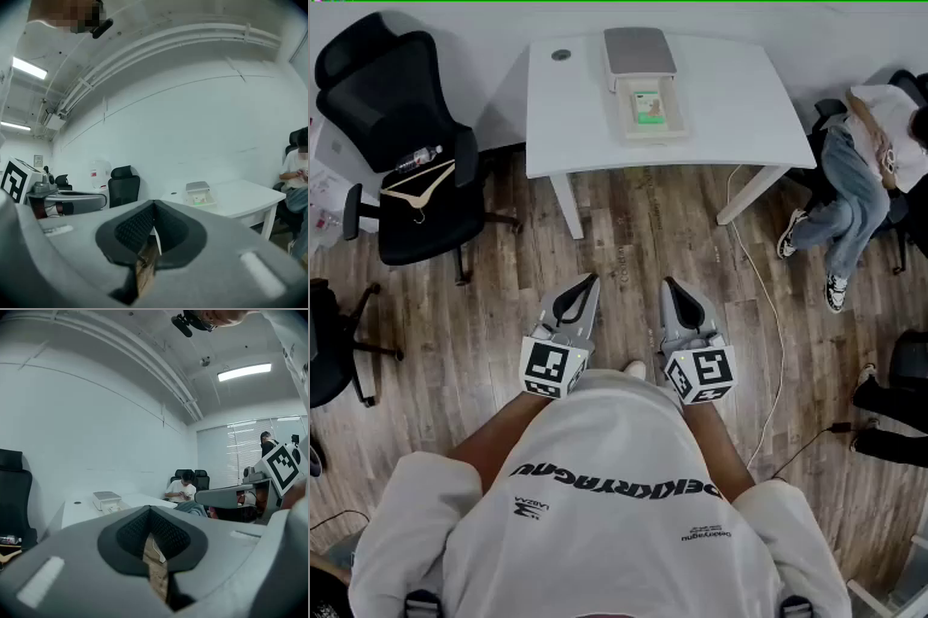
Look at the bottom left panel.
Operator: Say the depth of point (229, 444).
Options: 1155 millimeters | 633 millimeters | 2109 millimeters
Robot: 2109 millimeters
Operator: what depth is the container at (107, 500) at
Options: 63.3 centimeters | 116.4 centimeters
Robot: 63.3 centimeters
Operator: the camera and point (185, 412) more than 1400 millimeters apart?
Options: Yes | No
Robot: Yes
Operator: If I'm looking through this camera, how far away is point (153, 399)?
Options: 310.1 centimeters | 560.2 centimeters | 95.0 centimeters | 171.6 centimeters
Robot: 171.6 centimeters
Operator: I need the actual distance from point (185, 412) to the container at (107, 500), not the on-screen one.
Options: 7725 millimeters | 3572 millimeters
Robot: 3572 millimeters
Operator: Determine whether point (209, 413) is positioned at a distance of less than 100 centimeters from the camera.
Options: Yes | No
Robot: No
